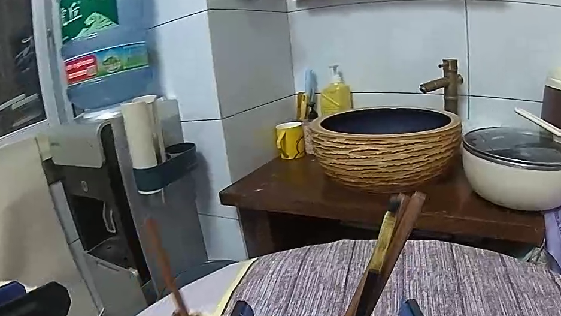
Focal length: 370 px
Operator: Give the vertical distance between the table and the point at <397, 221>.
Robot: roughly 23.8 cm
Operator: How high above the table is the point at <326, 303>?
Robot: roughly 0.0 cm
